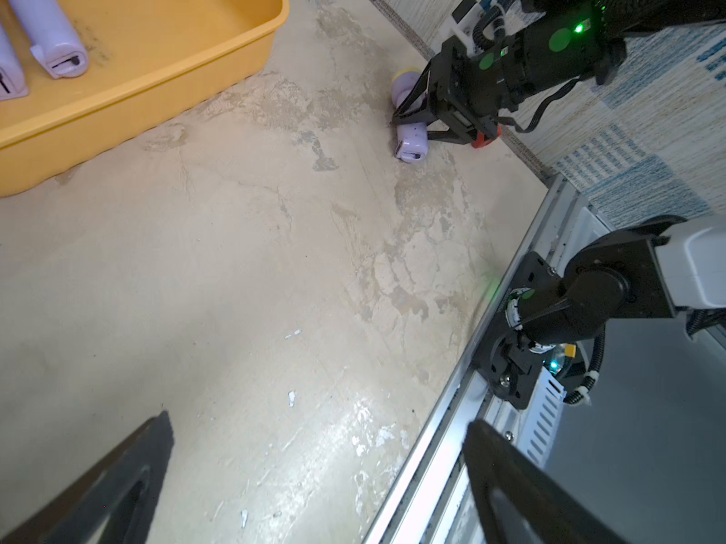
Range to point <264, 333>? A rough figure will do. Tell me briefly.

257 mm.

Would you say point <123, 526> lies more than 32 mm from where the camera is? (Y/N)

Y

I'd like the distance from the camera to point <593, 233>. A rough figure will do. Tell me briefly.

548 mm or so.

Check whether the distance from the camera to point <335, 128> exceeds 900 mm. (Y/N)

N

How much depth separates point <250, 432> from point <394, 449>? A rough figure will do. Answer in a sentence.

The gap is 50 mm.

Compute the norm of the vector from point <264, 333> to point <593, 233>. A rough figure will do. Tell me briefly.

About 551 mm.

